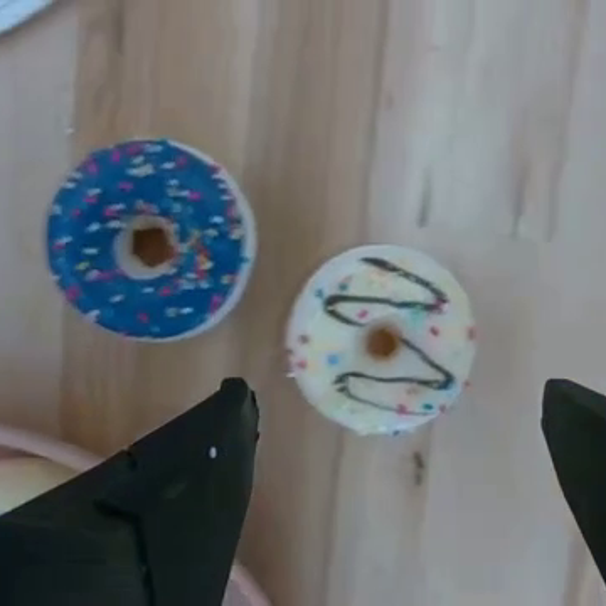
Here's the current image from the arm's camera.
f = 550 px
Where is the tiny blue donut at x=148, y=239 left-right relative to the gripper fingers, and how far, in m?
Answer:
Around 0.058 metres left.
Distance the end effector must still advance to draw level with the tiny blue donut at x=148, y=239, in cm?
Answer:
Close to 3.1 centimetres.
